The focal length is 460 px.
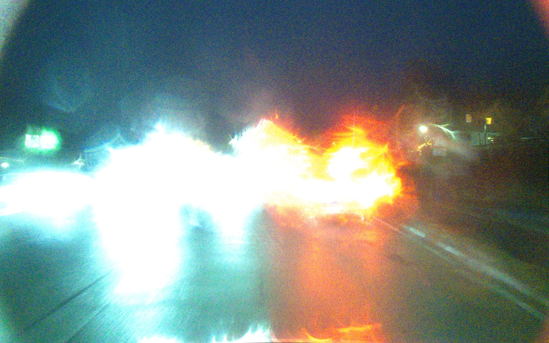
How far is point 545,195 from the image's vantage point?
25.9 metres

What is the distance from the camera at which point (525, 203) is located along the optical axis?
89.4ft

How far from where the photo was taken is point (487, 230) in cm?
1126

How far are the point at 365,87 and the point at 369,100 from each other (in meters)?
0.87

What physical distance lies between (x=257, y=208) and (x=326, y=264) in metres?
10.1

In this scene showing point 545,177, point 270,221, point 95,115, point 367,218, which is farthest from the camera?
point 95,115

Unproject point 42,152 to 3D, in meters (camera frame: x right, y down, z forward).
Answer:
(-31.68, -2.06, 61.72)

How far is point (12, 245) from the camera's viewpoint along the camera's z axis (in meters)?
8.96

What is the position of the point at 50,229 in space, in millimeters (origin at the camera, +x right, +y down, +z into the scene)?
(-5562, 1401, 11231)

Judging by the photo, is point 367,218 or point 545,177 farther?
point 545,177

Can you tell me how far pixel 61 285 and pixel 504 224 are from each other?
12.0m

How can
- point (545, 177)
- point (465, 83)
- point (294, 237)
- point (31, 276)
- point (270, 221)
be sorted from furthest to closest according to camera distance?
point (545, 177)
point (465, 83)
point (270, 221)
point (294, 237)
point (31, 276)

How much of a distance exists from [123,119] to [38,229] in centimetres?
3353

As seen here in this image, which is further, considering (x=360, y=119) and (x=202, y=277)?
(x=360, y=119)

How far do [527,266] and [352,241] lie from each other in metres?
3.88

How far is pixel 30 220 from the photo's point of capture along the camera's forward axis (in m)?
12.5

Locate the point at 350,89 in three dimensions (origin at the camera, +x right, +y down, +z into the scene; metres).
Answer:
(4.84, -5.13, 31.41)

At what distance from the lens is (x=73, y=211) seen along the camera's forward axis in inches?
592

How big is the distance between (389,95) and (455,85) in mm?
10348

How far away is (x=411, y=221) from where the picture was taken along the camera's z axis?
12374 millimetres

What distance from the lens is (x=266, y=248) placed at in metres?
9.00

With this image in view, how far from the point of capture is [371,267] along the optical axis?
7.52 m

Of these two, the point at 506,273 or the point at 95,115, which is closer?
the point at 506,273
